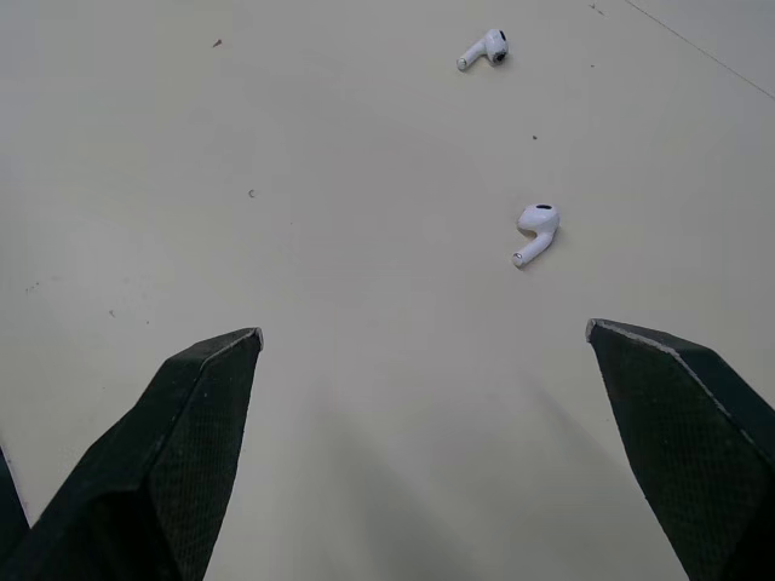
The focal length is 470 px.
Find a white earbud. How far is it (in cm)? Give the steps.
Location: (539, 218)
Edge pixels: (533, 258), (540, 205)
Apparent span = √((540 - 533)² + (258 - 205)²) = 53 px
True span ≈ 2.4 cm
Distance from the camera = focal length · true span / apparent span = 470 · 2.4 / 53 = 21.3 cm
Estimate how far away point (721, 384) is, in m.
0.067
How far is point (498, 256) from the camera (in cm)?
20.4
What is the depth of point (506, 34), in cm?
27.3
